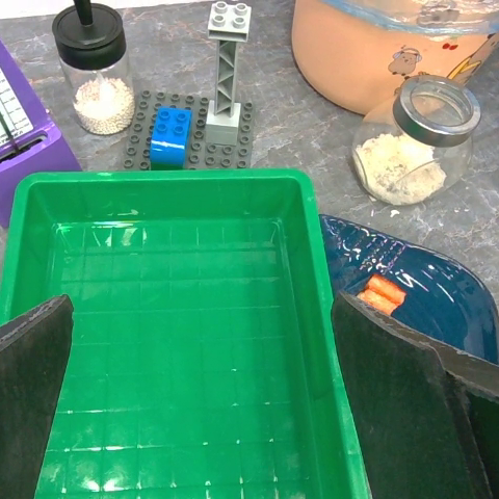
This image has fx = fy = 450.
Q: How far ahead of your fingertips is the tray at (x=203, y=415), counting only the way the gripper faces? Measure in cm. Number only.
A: 4
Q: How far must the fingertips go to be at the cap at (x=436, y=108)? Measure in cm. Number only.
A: 32
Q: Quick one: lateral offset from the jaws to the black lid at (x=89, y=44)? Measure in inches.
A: 4 to the left
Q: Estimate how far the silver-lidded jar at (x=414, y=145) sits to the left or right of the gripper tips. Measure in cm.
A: 18 to the right
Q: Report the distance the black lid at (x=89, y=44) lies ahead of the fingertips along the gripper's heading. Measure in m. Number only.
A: 0.30
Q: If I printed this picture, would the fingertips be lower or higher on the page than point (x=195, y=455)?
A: higher
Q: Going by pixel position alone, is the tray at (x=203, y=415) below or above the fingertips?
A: below
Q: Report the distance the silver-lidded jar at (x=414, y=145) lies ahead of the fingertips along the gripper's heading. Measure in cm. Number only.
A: 23
